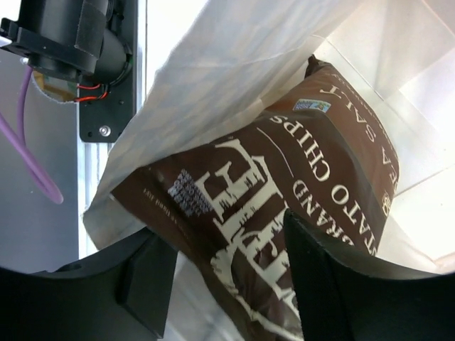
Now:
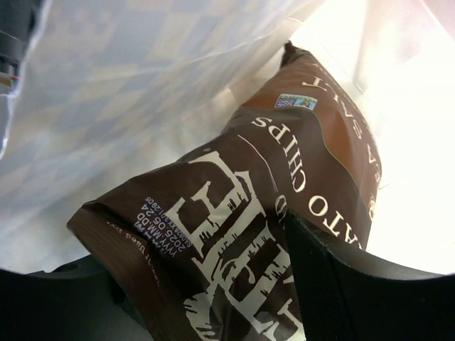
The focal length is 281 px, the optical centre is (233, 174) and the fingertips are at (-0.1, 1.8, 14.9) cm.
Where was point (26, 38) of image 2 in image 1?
[99, 56]
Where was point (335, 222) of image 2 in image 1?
[354, 211]
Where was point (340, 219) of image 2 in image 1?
[358, 209]
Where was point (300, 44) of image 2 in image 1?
[323, 57]
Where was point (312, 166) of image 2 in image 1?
[330, 159]
